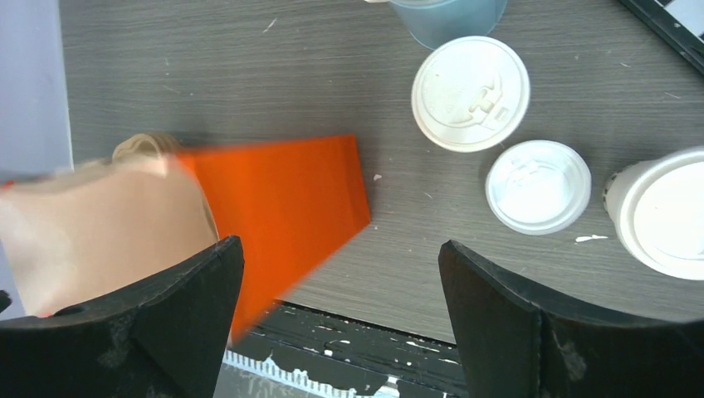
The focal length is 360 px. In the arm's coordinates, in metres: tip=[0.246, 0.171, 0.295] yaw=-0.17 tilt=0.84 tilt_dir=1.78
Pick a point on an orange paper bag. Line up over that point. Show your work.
Orange paper bag: at (282, 186)
Going straight down, the gripper lands at: (441, 193)
Gap right in the picture ≈ -0.102 m
Gap up in the picture ≈ 0.016 m
Picture right, in the arm's axes = (cos(yaw), sin(yaw)) = (cos(-0.17), sin(-0.17)) = (0.986, -0.169)
Picture up, in the arm's axes = (-sin(yaw), cos(yaw)) = (0.169, 0.986)
Move = gap right · picture right + gap up · picture up = -0.102 · (0.986, -0.169) + 0.016 · (0.169, 0.986) = (-0.098, 0.033) m
Goal = tip + move = (0.246, 0.171) + (-0.098, 0.033) = (0.148, 0.204) m
Length of the move = √((-0.098)² + 0.033²) = 0.103 m
Lined up before moving (within 0.02 m)? 0.103 ≥ 0.02, so no
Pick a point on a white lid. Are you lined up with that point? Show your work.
White lid: at (470, 97)
Going straight down, the gripper lands at: (441, 193)
Gap right in the picture ≈ 0.037 m
Gap up in the picture ≈ 0.086 m
Picture right, in the arm's axes = (cos(yaw), sin(yaw)) = (cos(-0.17), sin(-0.17)) = (0.986, -0.169)
Picture up, in the arm's axes = (-sin(yaw), cos(yaw)) = (0.169, 0.986)
Move = gap right · picture right + gap up · picture up = 0.037 · (0.986, -0.169) + 0.086 · (0.169, 0.986) = (0.051, 0.079) m
Goal = tip + move = (0.246, 0.171) + (0.051, 0.079) = (0.297, 0.250) m
Length of the move = √(0.051² + 0.079²) = 0.094 m
Lined up (within 0.02 m)? 0.094 ≥ 0.02, so no
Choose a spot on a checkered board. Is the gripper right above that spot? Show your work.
Checkered board: at (673, 16)
Going straight down, the gripper lands at: (441, 193)
Gap right in the picture ≈ 0.190 m
Gap up in the picture ≈ 0.156 m
Picture right, in the arm's axes = (cos(yaw), sin(yaw)) = (cos(-0.17), sin(-0.17)) = (0.986, -0.169)
Picture up, in the arm's axes = (-sin(yaw), cos(yaw)) = (0.169, 0.986)
Move = gap right · picture right + gap up · picture up = 0.190 · (0.986, -0.169) + 0.156 · (0.169, 0.986) = (0.214, 0.122) m
Goal = tip + move = (0.246, 0.171) + (0.214, 0.122) = (0.460, 0.293) m
Length of the move = √(0.214² + 0.122²) = 0.246 m
Lined up (within 0.02 m)? 0.246 ≥ 0.02, so no
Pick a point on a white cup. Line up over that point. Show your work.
White cup: at (653, 191)
Going straight down, the gripper lands at: (441, 193)
Gap right in the picture ≈ 0.158 m
Gap up in the picture ≈ 0.016 m
Picture right, in the arm's axes = (cos(yaw), sin(yaw)) = (cos(-0.17), sin(-0.17)) = (0.986, -0.169)
Picture up, in the arm's axes = (-sin(yaw), cos(yaw)) = (0.169, 0.986)
Move = gap right · picture right + gap up · picture up = 0.158 · (0.986, -0.169) + 0.016 · (0.169, 0.986) = (0.158, -0.011) m
Goal = tip + move = (0.246, 0.171) + (0.158, -0.011) = (0.404, 0.160) m
Length of the move = √(0.158² + (-0.011)²) = 0.158 m
Lined up before moving (within 0.02 m)? 0.158 ≥ 0.02, so no
